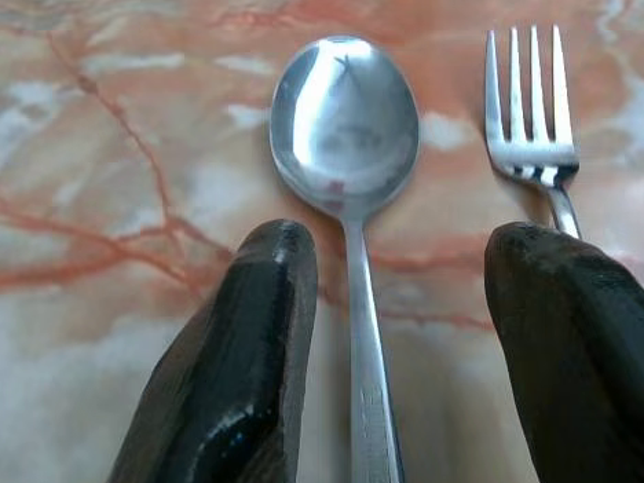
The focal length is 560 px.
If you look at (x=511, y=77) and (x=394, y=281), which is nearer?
(x=394, y=281)

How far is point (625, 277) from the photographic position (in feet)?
0.229

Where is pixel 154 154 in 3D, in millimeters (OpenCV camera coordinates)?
(-50, -26, 167)

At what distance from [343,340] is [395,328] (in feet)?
0.039

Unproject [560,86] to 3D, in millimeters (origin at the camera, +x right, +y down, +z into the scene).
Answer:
(71, -46, 168)

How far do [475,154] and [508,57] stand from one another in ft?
0.169

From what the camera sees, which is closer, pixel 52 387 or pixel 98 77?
pixel 52 387

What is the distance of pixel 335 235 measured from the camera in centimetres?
14.2

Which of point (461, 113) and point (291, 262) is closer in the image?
point (291, 262)

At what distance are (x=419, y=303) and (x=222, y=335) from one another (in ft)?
0.233

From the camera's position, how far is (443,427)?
0.107m

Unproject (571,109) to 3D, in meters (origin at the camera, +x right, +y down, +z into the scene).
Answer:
(0.075, -0.040, 0.170)

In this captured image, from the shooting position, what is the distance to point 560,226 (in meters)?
0.138

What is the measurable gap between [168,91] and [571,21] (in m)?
0.144

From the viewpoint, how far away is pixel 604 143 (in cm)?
15.9

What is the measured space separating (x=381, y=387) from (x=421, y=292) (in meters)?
0.028

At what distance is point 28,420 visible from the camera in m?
0.114

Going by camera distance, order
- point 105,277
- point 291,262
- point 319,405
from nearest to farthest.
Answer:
point 291,262 → point 319,405 → point 105,277

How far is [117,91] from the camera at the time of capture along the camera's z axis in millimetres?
190

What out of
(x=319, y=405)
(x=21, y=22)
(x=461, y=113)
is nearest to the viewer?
(x=319, y=405)

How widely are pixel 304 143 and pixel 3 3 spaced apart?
17.6 centimetres

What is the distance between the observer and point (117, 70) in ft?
0.650

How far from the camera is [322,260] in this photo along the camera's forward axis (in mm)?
137
